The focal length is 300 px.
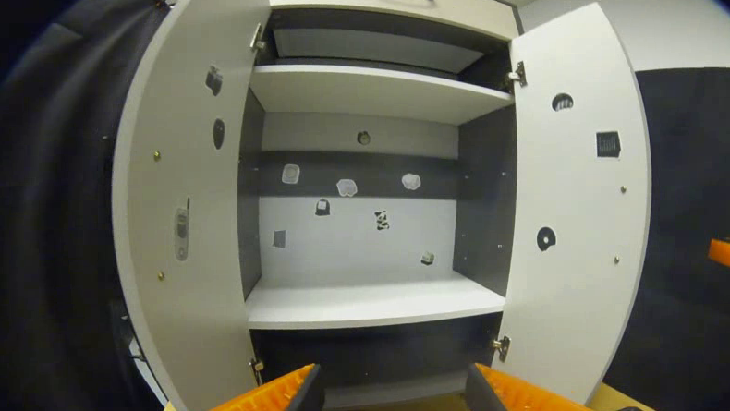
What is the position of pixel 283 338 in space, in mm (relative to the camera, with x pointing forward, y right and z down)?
(647, -212, 367)

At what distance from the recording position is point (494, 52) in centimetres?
53.8

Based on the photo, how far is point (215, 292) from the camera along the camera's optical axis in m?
0.281

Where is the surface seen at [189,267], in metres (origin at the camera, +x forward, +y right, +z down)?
(0.224, -0.156, 0.056)

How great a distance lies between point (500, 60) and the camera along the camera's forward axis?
20.43 inches

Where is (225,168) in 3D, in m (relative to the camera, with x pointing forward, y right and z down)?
(0.334, -0.172, -0.056)

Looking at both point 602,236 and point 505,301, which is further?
point 505,301

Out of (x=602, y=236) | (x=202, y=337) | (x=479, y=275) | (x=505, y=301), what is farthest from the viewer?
(x=479, y=275)

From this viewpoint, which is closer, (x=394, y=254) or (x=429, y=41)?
(x=429, y=41)

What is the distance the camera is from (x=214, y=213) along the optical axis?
29.9 centimetres

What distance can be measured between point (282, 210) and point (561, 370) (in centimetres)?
65.0

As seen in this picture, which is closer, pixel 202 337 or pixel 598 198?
pixel 202 337

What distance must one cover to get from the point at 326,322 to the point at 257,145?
0.438 metres

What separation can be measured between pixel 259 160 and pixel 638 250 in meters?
0.695

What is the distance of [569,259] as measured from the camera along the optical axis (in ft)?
1.080

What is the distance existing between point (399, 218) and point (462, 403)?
0.540 m

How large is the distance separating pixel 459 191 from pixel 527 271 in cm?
34.9

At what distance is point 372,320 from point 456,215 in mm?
433

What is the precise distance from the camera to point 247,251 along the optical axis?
1.712 ft

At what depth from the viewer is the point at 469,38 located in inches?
19.60

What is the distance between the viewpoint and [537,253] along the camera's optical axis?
15.70 inches

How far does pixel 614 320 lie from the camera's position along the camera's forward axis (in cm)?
23.0

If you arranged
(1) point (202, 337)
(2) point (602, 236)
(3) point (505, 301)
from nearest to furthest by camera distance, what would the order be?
(1) point (202, 337) → (2) point (602, 236) → (3) point (505, 301)
